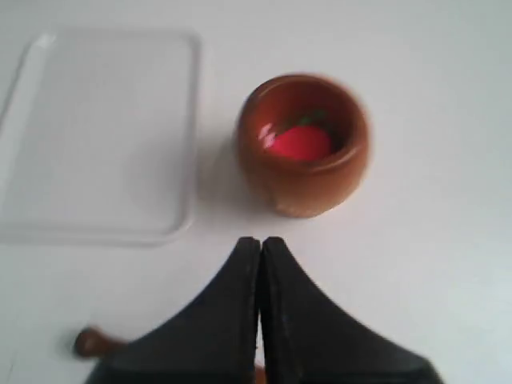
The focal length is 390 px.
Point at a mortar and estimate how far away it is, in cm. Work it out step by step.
Pixel: (308, 180)
Edges: (236, 146), (370, 146)
Size in pixels = 370 - 236 = 134 px
Physical size ≈ 9.7 cm
Distance = focal length * physical size / size in pixels = 390 * 9.7 / 134 = 28.2 cm
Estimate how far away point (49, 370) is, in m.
0.310
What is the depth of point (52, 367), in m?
0.311
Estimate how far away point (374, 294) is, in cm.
33.3
